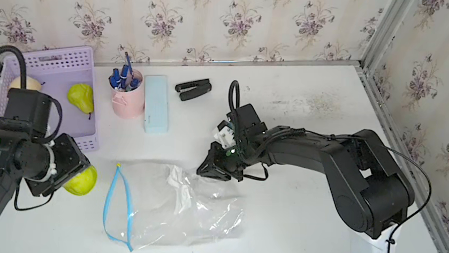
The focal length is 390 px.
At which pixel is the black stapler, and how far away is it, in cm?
(193, 88), 113.9 cm
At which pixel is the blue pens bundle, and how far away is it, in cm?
(125, 79), 107.6 cm
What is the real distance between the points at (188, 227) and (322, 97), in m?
0.58
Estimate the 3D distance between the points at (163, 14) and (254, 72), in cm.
35.5
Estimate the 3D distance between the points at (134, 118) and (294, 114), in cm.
45.2
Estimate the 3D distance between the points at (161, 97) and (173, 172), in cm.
29.0
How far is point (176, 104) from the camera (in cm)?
113.9
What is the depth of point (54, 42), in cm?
121.0
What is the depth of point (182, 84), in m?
1.14
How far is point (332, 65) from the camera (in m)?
1.26
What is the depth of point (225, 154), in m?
0.90
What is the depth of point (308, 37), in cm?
121.5
